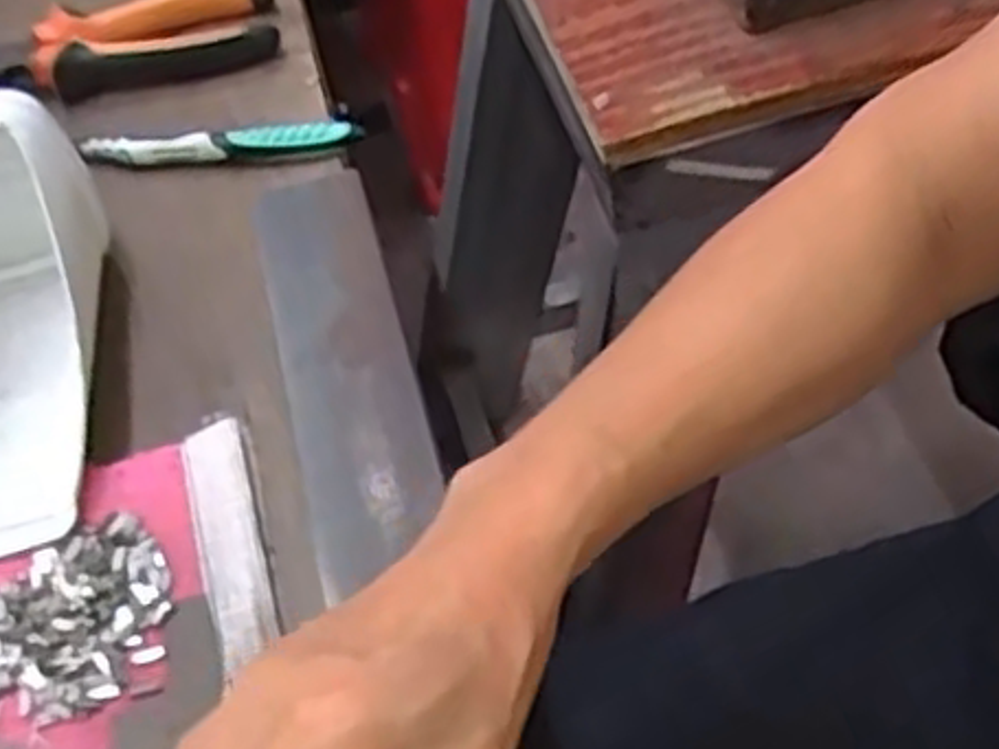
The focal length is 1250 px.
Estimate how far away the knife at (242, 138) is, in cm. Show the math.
Edge pixels: (88, 160), (370, 129)
True span parallel to the image plane ≈ 12.7 cm
Span in the image = √((370 − 88)² + (160 − 129)²) = 284 px
Depth = focal length × true span / span in the image = 1250 × 12.7 / 284 = 55.9 cm
